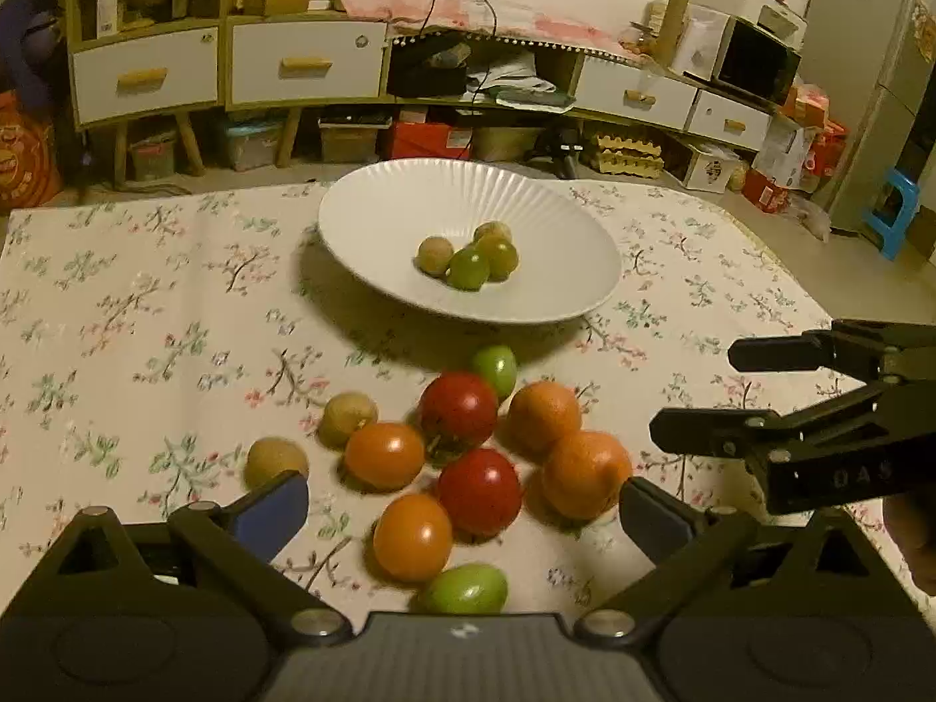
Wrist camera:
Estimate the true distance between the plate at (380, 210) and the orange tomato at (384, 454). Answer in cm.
about 20.6 cm

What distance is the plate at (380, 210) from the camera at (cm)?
about 34.8 cm

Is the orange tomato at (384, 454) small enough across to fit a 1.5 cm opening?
nope

